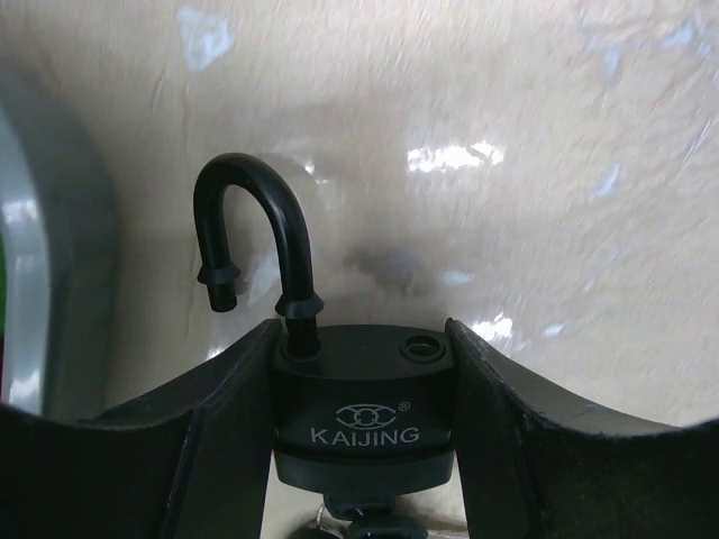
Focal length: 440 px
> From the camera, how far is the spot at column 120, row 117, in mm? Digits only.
134
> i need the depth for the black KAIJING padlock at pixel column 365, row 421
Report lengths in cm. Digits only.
11.4
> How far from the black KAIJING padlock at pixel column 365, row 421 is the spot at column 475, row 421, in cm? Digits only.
2.8
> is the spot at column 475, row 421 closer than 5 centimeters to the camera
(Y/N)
N
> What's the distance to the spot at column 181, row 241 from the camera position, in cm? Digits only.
14.4
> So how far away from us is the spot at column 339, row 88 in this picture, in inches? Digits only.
5.3
